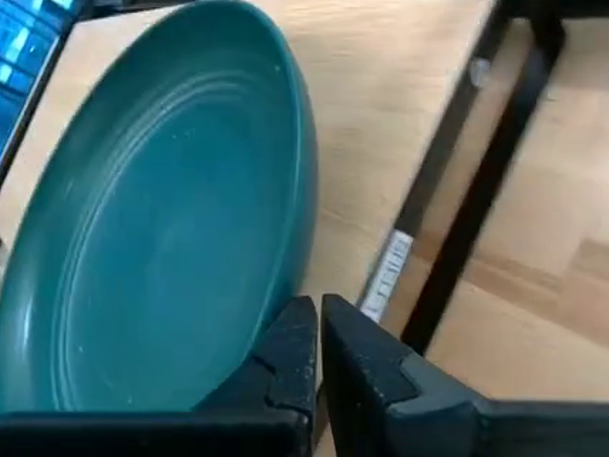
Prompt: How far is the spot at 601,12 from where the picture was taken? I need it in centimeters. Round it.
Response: 16 cm

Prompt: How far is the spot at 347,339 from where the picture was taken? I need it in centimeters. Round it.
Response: 8 cm

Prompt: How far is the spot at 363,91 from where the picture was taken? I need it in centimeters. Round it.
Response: 18 cm

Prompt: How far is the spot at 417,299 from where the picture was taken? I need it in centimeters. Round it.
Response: 16 cm

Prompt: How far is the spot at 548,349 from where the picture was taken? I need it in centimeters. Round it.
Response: 14 cm

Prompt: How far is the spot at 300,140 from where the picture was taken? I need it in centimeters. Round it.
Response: 12 cm

